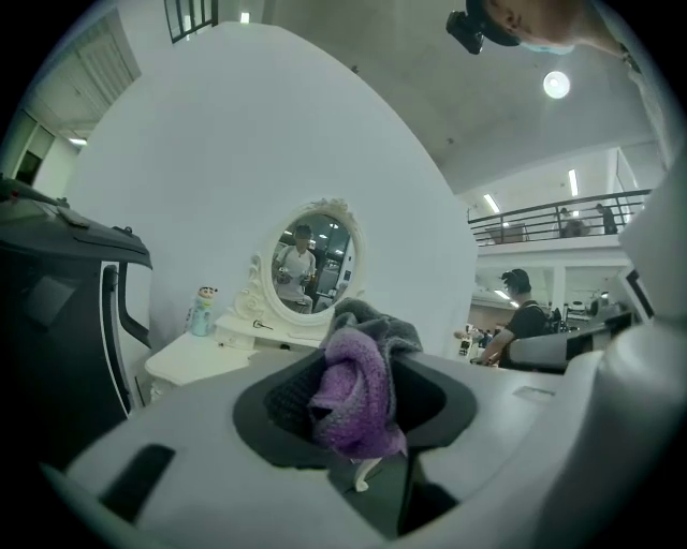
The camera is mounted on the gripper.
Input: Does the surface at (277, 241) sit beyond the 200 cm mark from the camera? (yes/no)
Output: No
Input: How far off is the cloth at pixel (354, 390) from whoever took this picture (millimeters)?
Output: 80 mm
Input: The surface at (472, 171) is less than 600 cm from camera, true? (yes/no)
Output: Yes
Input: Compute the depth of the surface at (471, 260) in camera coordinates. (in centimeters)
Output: 154.1 cm
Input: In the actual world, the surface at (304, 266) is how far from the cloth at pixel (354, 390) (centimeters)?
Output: 81.4 cm
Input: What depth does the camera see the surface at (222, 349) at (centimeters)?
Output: 51.4 cm
